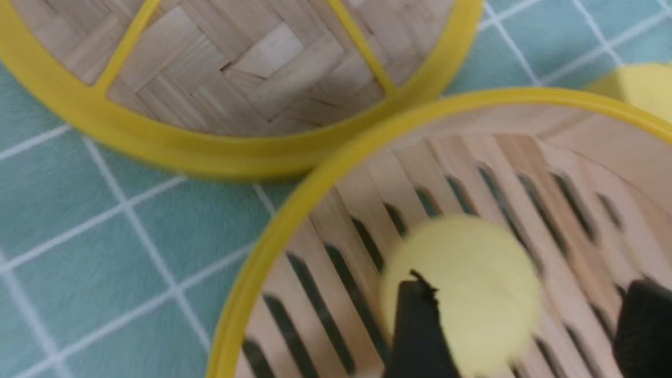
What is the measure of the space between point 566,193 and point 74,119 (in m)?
0.188

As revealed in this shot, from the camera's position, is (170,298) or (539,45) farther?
(539,45)

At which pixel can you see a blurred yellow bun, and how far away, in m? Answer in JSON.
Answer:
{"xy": [467, 294], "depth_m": 0.142}

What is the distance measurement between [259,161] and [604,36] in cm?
19.2

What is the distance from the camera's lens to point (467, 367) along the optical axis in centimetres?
14.6

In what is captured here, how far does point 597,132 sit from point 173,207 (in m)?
0.162

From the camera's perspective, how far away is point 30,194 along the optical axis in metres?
0.195

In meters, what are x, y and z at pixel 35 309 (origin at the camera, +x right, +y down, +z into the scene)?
(-0.112, 0.045, 0.191)

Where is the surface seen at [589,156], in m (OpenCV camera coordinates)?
(0.097, -0.012, 0.200)

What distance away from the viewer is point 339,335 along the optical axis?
0.532 ft

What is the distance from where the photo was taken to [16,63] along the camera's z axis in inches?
7.26

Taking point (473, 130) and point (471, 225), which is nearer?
point (471, 225)

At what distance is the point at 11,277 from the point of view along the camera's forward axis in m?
0.191

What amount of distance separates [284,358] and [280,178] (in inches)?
2.96

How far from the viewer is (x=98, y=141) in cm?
20.3

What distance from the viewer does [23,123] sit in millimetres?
198

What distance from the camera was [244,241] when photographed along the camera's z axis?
0.683 feet

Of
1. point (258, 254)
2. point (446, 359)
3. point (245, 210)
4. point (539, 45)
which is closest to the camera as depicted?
point (446, 359)
